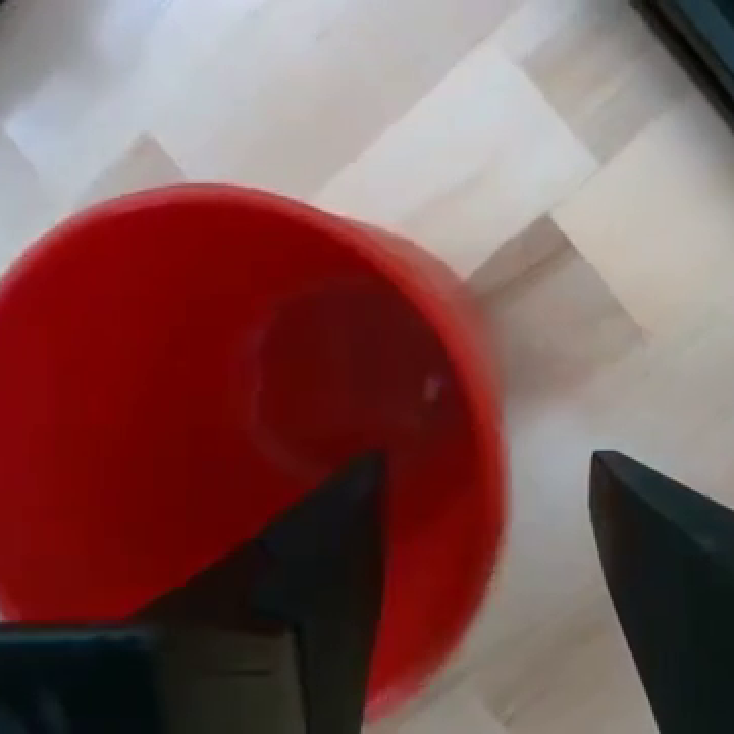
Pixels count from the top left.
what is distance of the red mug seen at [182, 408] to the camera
16.4 centimetres from the camera.

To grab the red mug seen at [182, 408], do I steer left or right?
The answer is left.

